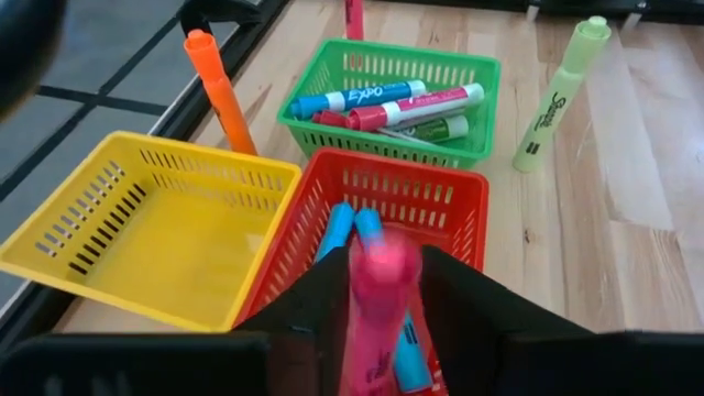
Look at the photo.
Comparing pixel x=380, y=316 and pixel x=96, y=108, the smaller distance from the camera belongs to pixel x=380, y=316.
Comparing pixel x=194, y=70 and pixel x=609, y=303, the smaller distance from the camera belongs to pixel x=609, y=303.
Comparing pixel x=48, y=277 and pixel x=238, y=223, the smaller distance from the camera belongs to pixel x=48, y=277.
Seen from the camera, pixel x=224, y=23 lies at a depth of 41.9 cm.
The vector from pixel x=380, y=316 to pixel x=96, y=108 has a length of 208.8 cm.
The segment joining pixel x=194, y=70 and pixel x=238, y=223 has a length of 186.8 cm.
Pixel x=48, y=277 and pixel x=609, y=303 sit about 33.2 cm from each other.
